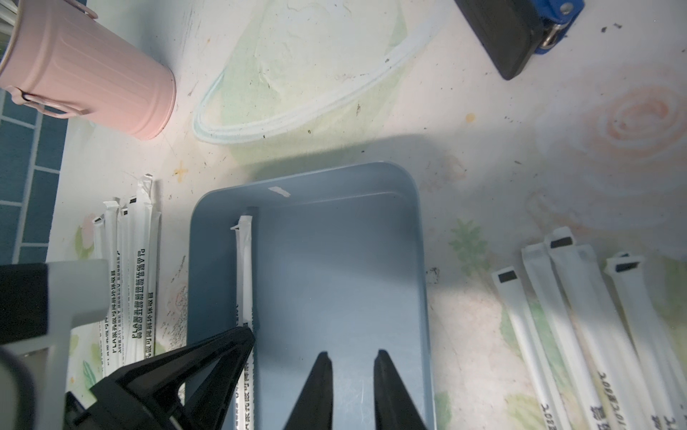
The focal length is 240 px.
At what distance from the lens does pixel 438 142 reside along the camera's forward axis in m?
0.18

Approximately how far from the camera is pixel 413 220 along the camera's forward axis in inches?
6.91

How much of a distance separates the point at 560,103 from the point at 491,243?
0.301 ft

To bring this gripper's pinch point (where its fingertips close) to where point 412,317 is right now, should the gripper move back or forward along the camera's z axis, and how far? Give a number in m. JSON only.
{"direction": "forward", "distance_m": 0.075}

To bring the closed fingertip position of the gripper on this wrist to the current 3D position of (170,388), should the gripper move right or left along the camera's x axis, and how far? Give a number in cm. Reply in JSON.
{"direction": "left", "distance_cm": 10.2}

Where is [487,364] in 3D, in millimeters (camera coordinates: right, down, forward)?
(90, 84, 153)

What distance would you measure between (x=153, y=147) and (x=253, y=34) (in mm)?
178

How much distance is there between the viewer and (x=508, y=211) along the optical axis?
156 mm

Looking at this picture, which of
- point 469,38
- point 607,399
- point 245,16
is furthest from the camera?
point 245,16

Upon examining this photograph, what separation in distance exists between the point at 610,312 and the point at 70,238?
594 millimetres

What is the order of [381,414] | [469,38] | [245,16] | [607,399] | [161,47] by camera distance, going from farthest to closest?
[161,47], [245,16], [469,38], [607,399], [381,414]

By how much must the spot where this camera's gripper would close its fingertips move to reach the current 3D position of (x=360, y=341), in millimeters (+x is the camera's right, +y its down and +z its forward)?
(10, 33, 86)

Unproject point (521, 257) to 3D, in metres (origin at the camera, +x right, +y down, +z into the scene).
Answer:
(0.110, 0.020, 0.152)

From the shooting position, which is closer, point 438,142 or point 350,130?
point 438,142

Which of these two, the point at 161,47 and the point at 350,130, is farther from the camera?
the point at 161,47

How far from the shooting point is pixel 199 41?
28.6 centimetres

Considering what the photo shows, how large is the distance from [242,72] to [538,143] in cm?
27.3

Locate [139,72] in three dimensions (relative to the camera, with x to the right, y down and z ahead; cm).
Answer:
(-21.9, -14.8, 25.6)

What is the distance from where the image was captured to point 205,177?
26.2cm

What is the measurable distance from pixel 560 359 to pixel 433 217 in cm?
10.5

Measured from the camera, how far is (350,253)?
190mm

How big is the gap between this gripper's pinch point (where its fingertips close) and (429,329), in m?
0.09

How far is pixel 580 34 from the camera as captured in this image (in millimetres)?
151

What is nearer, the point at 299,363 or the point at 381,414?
the point at 381,414

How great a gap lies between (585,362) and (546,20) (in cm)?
18.1

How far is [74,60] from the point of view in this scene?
8.43 inches

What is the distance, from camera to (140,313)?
0.27 m
